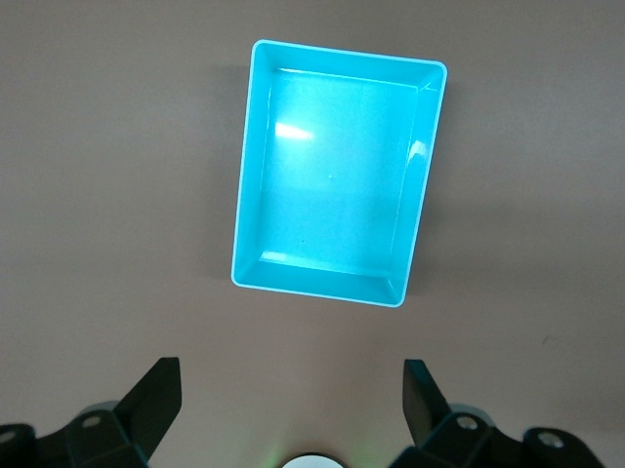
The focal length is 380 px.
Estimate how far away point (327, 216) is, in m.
0.60
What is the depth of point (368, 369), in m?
0.66
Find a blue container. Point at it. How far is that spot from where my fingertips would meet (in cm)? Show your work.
Where the fingertips would meet: at (291, 381), depth ~ 16.4 cm
Blue container: at (342, 122), depth ~ 57.3 cm
Ahead = object depth - fingertip depth = 57.3 - 16.4 = 40.9 cm
Right of the fingertips ~ 5.1 cm
Down from the fingertips ~ -23.8 cm
Total distance = sqrt(ahead**2 + right**2 + down**2) = sqrt(40.9**2 + 5.1**2 + (-23.8)**2) = 47.6 cm
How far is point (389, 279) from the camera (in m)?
0.60
